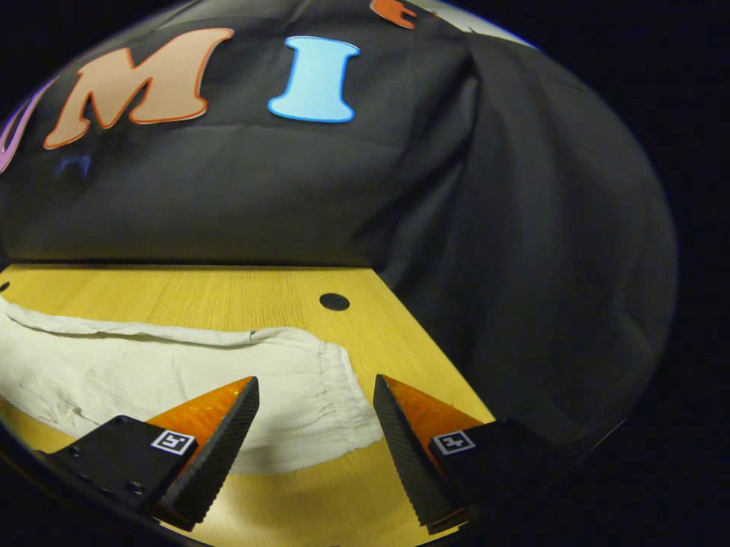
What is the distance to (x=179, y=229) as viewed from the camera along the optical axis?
368 millimetres

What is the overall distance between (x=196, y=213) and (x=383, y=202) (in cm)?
38.6

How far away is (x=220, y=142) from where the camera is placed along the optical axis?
29.1 cm

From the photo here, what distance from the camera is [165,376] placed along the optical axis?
177 millimetres

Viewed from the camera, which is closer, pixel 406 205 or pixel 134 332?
pixel 134 332

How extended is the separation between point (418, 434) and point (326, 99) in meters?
0.500

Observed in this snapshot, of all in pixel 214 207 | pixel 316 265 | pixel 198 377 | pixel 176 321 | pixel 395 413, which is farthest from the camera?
pixel 316 265

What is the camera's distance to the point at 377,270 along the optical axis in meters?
0.634

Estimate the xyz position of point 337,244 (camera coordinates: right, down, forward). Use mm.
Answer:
(-59, -72, 520)

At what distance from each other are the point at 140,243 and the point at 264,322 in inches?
13.80

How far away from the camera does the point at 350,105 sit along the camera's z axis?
34.5 cm

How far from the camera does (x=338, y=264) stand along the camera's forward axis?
552 millimetres

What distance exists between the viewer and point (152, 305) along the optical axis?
11.00 inches

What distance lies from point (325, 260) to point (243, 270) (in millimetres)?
181

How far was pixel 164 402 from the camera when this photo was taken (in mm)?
147

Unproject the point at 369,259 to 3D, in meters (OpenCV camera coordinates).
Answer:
(0.011, -0.038, 0.581)

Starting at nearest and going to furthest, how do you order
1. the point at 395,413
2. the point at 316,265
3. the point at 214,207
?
the point at 395,413 → the point at 214,207 → the point at 316,265

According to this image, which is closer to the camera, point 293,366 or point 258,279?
point 293,366

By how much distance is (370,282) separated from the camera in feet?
1.758

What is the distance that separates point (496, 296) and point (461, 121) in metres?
0.493

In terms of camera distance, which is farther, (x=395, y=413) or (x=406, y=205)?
(x=406, y=205)

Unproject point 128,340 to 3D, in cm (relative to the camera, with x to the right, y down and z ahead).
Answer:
(-29.6, 10.0, 18.9)

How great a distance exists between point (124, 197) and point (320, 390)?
1.680 feet
